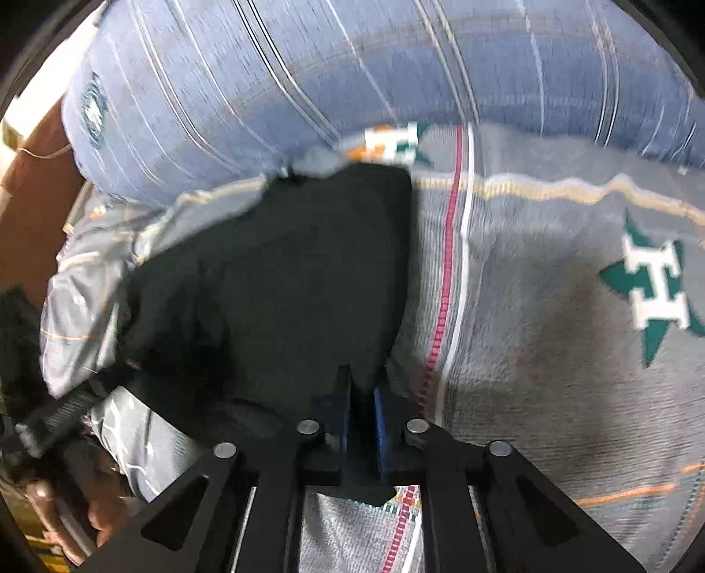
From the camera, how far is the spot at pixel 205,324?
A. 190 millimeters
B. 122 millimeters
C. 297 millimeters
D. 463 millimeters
A
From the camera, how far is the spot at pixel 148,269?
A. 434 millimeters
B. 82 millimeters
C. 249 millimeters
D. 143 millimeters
C
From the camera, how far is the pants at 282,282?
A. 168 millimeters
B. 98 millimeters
A
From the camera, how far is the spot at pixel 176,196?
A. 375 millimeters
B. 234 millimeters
A
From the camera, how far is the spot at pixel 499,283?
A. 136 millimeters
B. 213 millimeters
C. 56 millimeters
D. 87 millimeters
A
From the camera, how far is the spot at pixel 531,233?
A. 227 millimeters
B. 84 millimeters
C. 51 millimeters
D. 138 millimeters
D
